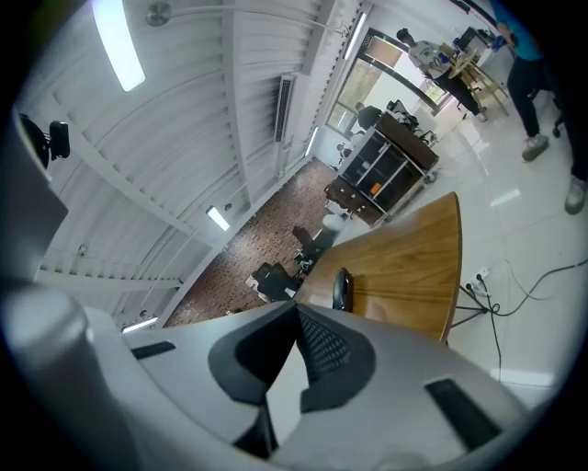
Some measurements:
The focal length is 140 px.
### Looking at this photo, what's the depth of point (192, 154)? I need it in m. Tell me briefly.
It's roughly 1.36 metres from the lens.

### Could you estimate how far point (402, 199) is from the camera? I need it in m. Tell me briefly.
Maybe 1.40 metres.

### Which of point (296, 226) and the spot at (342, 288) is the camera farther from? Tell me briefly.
I'd go with point (296, 226).

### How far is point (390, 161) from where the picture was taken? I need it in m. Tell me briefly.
I'd estimate 1.52 metres.

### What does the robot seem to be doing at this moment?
Unclear; it isn't holding anything

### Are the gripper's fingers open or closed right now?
They look closed or nearly closed

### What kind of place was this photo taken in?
An office or workshop-like room

